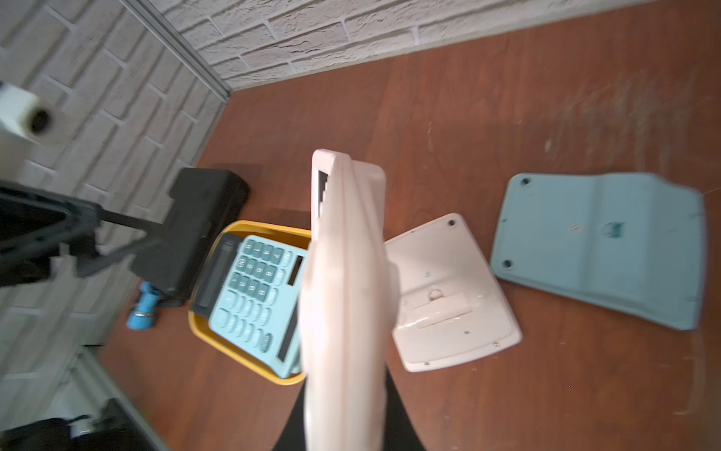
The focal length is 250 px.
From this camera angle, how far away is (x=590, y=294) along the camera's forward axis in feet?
0.73

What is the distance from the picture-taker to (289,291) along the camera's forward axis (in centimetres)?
28.3

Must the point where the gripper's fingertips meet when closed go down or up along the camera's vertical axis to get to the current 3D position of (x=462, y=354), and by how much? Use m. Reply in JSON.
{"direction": "down", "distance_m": 0.071}

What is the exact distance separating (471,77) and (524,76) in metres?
0.07

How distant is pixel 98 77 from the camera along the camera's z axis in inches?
22.20

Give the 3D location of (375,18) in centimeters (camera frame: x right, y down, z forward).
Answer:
(5.2, -35.8, 47.8)

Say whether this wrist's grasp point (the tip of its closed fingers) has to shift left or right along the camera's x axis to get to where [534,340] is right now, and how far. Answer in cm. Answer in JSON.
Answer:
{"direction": "right", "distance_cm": 18.1}

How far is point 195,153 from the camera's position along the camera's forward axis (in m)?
0.76

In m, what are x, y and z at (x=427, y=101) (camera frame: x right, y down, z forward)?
(0.130, -0.182, 0.413)

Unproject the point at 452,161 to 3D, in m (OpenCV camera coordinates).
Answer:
(0.146, -0.078, 0.352)

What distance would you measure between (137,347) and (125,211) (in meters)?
0.32

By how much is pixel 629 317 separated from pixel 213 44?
2.967 ft

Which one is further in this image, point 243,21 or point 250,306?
point 243,21

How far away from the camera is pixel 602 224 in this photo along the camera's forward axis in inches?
9.16

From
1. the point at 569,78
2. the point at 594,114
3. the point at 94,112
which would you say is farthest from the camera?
the point at 94,112

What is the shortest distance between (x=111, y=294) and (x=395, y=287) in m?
0.82

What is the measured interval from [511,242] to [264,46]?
25.99 inches

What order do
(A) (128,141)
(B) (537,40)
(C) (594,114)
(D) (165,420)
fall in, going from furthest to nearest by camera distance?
(A) (128,141) → (D) (165,420) → (B) (537,40) → (C) (594,114)

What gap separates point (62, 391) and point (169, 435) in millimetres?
390

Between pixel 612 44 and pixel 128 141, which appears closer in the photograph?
pixel 612 44

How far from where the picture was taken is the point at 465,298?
0.885 feet

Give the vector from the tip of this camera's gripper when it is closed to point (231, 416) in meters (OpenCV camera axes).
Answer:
(-0.163, 0.205, 0.260)

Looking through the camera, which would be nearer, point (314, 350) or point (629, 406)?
point (314, 350)

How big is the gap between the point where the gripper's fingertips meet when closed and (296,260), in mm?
211

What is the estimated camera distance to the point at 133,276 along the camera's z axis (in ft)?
2.14

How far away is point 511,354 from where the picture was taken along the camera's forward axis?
248 mm

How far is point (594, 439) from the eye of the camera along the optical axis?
205 millimetres
